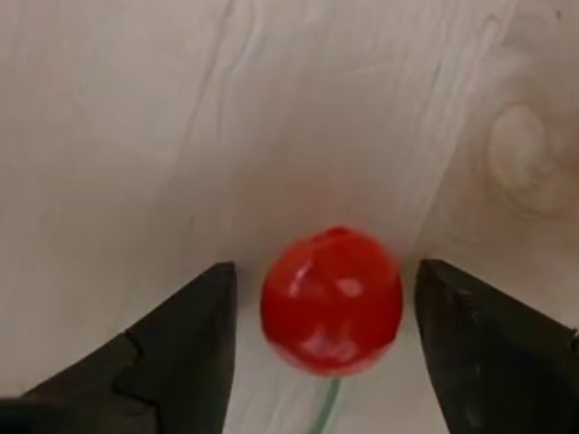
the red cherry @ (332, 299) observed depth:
9.0cm
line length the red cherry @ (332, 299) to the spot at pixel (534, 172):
4.3cm
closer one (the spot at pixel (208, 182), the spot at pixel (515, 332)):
the spot at pixel (515, 332)
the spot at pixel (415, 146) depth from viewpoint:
9.8cm
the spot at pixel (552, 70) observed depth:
9.6cm
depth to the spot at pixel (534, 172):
9.9cm
